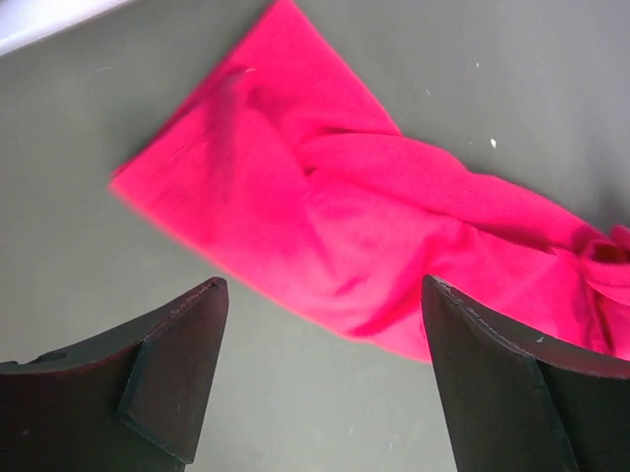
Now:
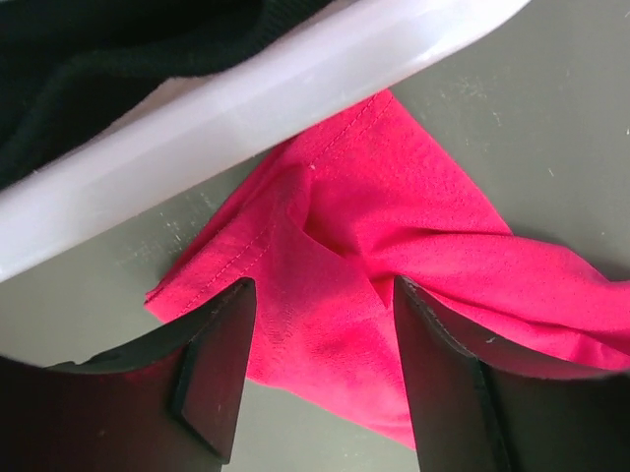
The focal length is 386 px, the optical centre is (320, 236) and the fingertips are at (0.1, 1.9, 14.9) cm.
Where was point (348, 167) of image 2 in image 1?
[277, 72]
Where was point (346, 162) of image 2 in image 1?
[275, 68]
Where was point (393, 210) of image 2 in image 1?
[312, 110]
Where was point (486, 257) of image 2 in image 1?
[385, 152]
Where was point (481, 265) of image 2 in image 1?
[382, 159]
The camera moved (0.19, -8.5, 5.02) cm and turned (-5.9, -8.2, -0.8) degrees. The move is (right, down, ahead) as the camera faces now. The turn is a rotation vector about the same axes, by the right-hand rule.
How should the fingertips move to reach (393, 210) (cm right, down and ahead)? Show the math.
In image 1: (312, 110)
Lens distortion: small
With the camera's turn undone = (312, 110) rotated by (5.9, 8.2, 0.8) degrees = (370, 63)
Disparity in y = 63 - 210 = -147 px
Pixels from centre = 63 - 236 = -173 px
Depth = (focal length * move down - pixels from centre * move ahead) / disparity = (386 * (-8.5) - (-173) * 5.02) / (-147) = (-3281 - (-868.46)) / (-147) = -2412.54 / (-147) = 16.4 cm
Right of the camera = (x - centre x) * depth / focal length = (393 - 320) * 16.4 / 386 = 3.1 cm
Down from the camera = (y - centre y) * depth / focal length = (210 - 236) * 16.4 / 386 = -1.1 cm
From the fingertips = (right, down, depth) - fingertips = (3.1, -1.1, 16.4) - (0.1, 1.9, 14.9) = (3.0, -3.0, 1.5) cm
Between the fingers? no
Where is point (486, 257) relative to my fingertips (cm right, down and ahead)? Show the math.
In image 1: (385, 152)
Lens distortion: small
With the camera's turn undone = (385, 152) rotated by (5.9, 8.2, 0.8) degrees = (448, 107)
Disparity in y = 107 - 257 = -150 px
Pixels from centre = 107 - 236 = -129 px
Depth = (focal length * move down - pixels from centre * move ahead) / disparity = (386 * (-8.5) - (-129) * 5.02) / (-150) = (-3281 - (-647.58)) / (-150) = -2633.42 / (-150) = 17.6 cm
Right of the camera = (x - centre x) * depth / focal length = (486 - 320) * 17.6 / 386 = 7.6 cm
Down from the camera = (y - centre y) * depth / focal length = (257 - 236) * 17.6 / 386 = 1.0 cm
From the fingertips = (right, down, depth) - fingertips = (7.6, 1.0, 17.6) - (0.1, 1.9, 14.9) = (7.5, -0.9, 2.7) cm
Between the fingers? no
